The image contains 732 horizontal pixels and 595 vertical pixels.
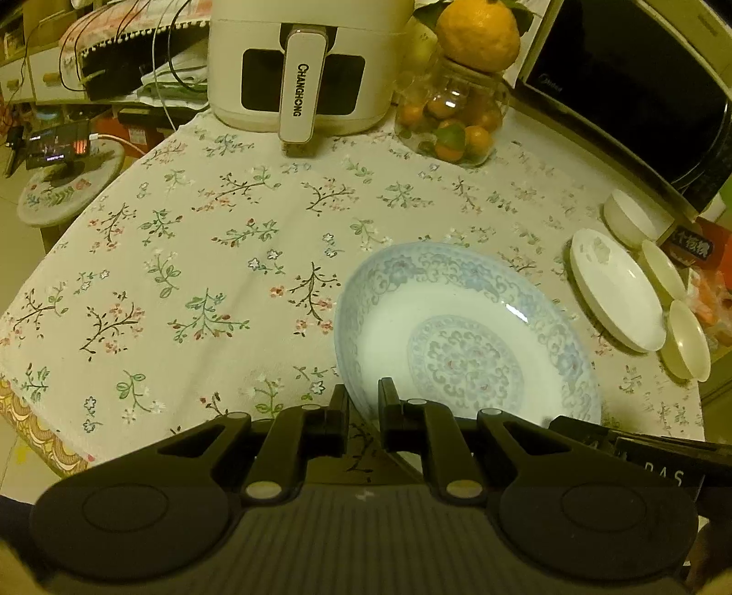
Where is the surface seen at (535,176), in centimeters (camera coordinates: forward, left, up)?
(44.7, -26.6, 20.7)

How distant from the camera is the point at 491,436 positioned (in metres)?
0.080

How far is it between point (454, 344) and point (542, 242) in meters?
0.234

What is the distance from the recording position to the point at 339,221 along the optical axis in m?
0.291

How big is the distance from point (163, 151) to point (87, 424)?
297mm

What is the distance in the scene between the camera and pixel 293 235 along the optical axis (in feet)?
0.894

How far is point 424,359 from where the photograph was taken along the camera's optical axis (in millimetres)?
193

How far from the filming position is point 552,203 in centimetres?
41.5

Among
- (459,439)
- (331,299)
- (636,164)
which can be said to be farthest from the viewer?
(636,164)

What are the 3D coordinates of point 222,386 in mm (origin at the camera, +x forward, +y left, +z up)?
(195, 87, -47)

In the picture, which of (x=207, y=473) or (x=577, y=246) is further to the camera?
(x=577, y=246)

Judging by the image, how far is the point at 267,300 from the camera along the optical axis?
23.5 cm

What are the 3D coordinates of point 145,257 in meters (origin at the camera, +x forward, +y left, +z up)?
(0.232, 0.175, 0.043)

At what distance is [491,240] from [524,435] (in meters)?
0.279

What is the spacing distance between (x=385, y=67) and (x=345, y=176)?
146 millimetres

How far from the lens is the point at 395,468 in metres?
0.189

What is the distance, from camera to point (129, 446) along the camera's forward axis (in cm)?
15.8

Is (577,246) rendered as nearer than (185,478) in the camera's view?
No

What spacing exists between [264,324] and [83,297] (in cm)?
15.5

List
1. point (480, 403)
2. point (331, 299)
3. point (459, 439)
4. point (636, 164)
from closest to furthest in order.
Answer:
point (459, 439), point (480, 403), point (331, 299), point (636, 164)

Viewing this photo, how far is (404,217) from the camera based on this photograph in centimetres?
31.3

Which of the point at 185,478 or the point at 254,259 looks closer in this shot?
the point at 185,478

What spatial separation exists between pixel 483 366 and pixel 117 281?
272mm
